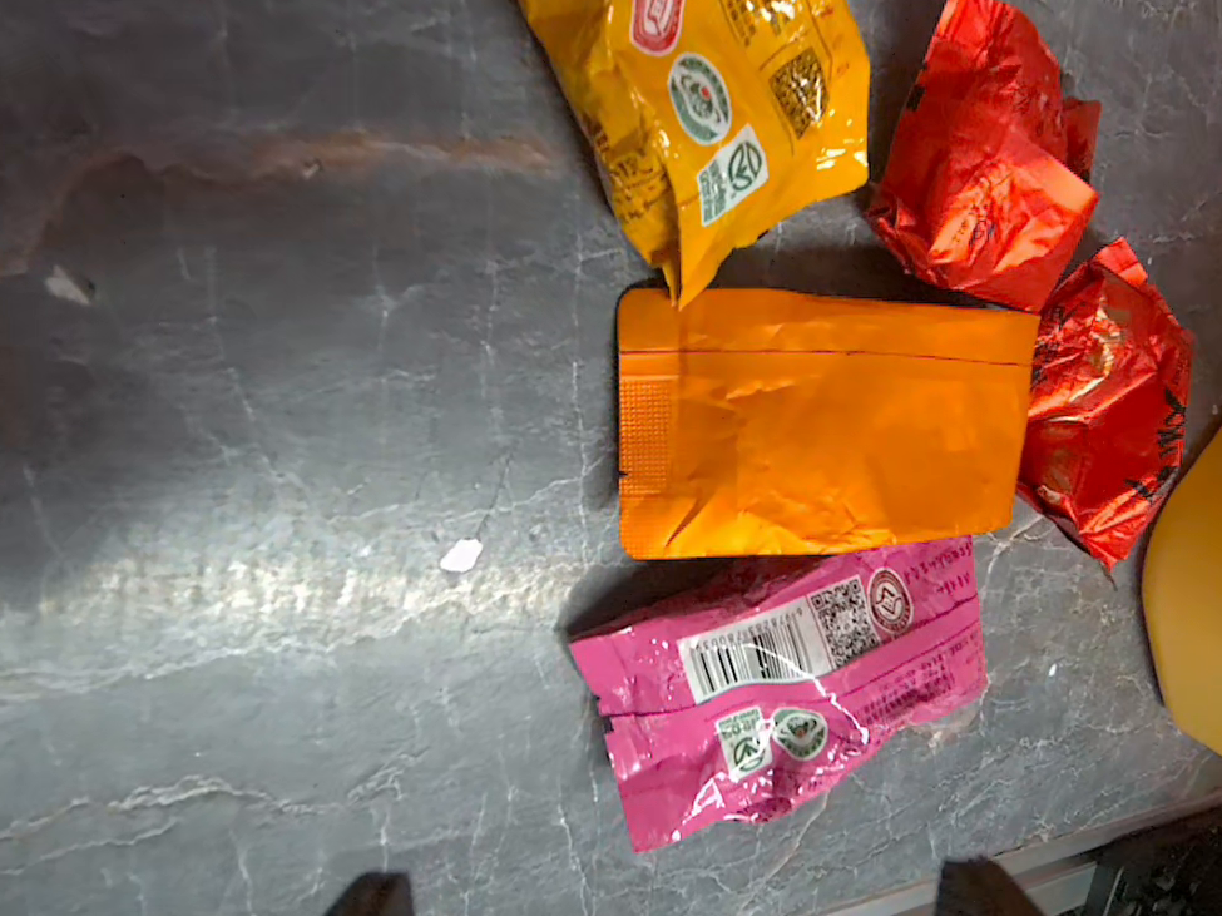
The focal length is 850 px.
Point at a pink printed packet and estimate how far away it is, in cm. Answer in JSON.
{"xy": [757, 682], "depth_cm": 19.6}
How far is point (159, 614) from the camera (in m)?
0.145
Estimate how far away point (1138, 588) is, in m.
0.351
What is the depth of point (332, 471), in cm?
15.5
